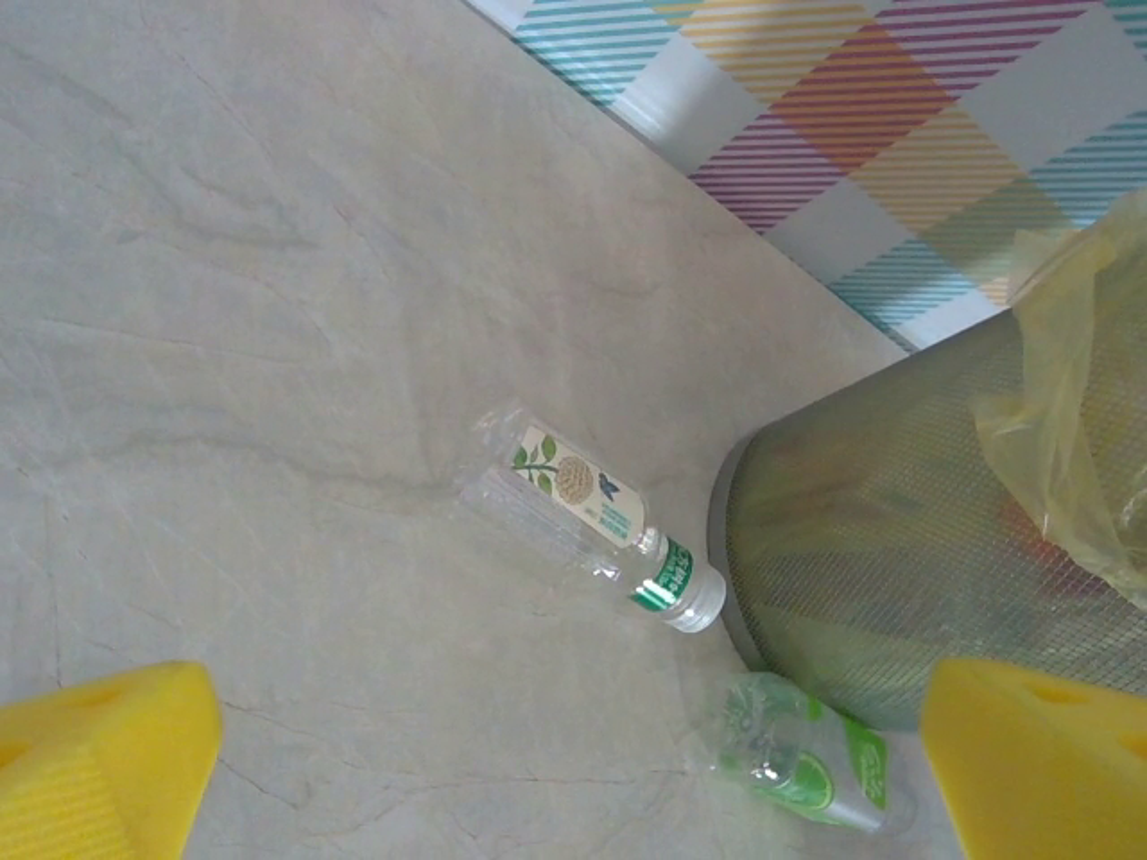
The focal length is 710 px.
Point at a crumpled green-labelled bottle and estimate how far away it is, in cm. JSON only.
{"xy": [807, 760], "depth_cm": 37.0}
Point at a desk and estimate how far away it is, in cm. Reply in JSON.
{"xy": [271, 357], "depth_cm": 33.6}
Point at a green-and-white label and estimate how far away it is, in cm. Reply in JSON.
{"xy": [583, 511], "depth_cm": 33.7}
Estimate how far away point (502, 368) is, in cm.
40.9
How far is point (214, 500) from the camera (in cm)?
30.5
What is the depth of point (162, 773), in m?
0.082
